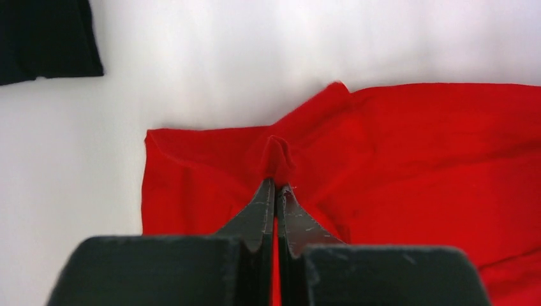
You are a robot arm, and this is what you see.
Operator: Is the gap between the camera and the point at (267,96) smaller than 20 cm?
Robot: no
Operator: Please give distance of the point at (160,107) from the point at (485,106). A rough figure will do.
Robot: 33 cm
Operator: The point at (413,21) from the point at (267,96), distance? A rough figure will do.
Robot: 17 cm
